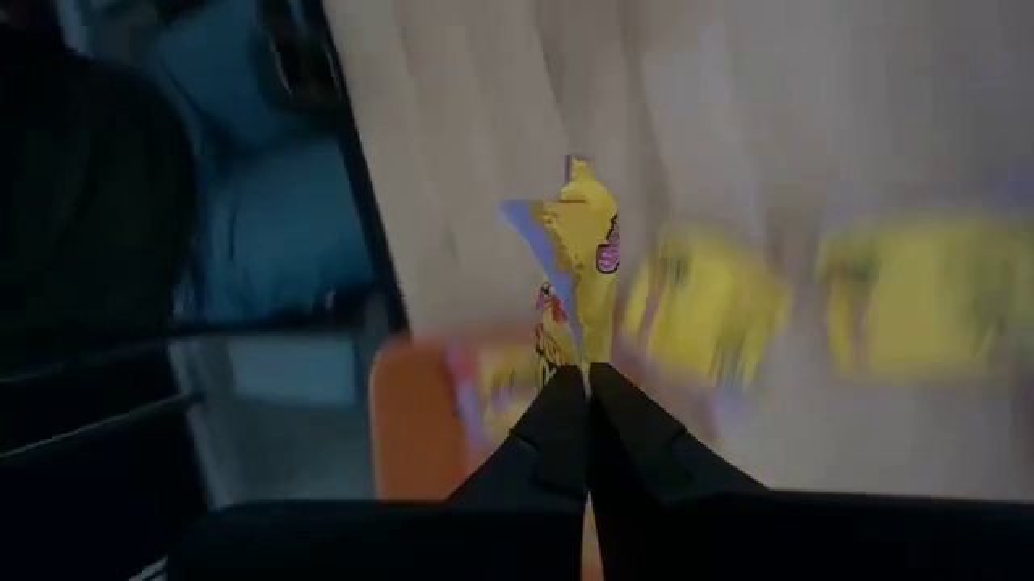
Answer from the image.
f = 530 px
Query: Would the crinkly yellow packet near [566, 225] need a longer hook than the yellow candy packet near [705, 315] to pull it in to the camera?
Result: No
Query: Suppose both were swapped for identical balls at the same spots. Which ball would appear tinier, the crinkly yellow packet near [566, 225] or the yellow candy packet near [705, 315]?
Result: The yellow candy packet
Query: If a gradient fades the image to black at its bottom edge, which of the crinkly yellow packet near [566, 225] or the yellow candy packet near [705, 315] would be dimmed more?
Result: The yellow candy packet
